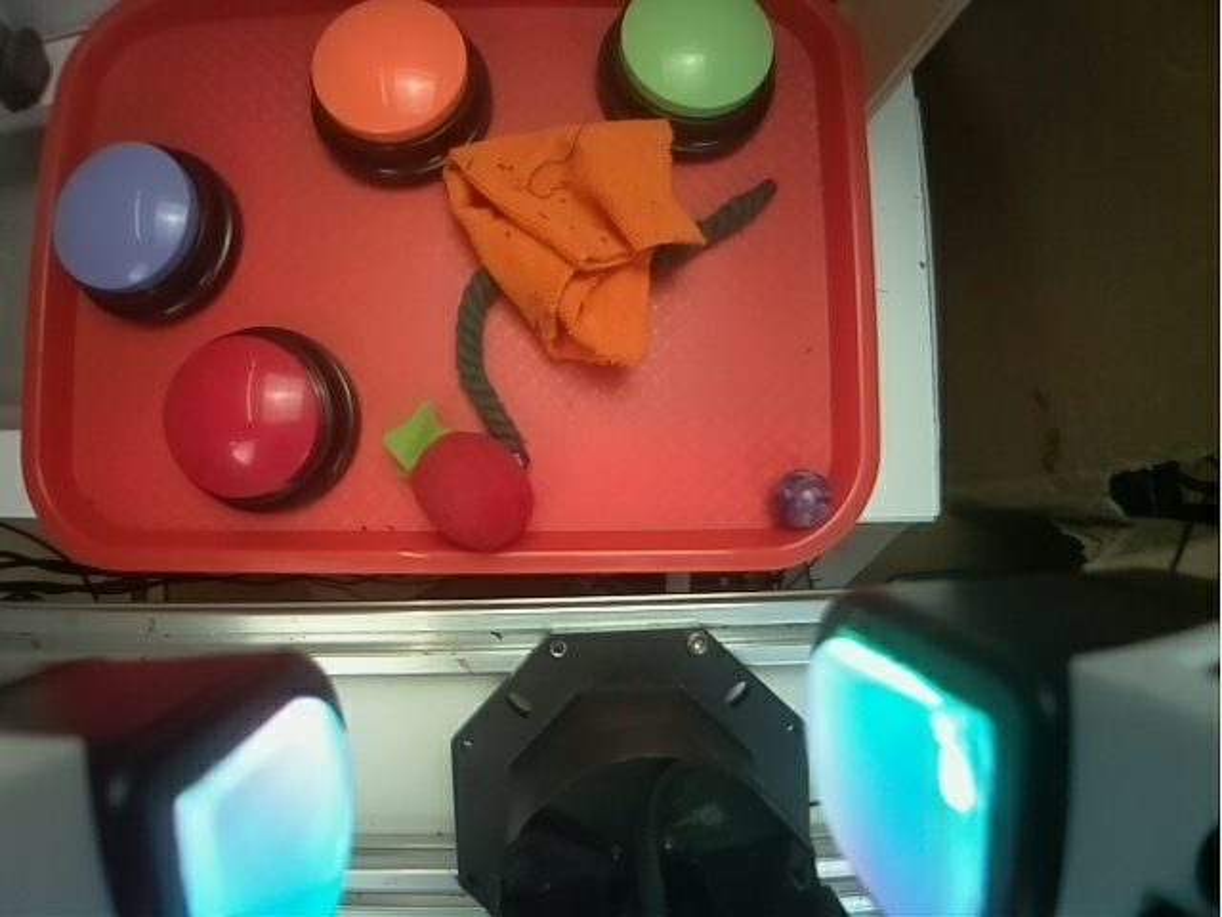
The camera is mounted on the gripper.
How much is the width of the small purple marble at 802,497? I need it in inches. It measures about 1.0 inches.
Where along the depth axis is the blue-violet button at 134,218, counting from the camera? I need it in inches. The depth is 10.9 inches.
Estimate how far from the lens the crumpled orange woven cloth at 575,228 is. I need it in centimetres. 26.6 centimetres, roughly.
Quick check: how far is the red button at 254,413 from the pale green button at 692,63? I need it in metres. 0.245 metres
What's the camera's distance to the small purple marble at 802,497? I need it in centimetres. The small purple marble at 802,497 sits about 28.6 centimetres away.
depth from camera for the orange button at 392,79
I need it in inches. I'd say 10.8 inches.
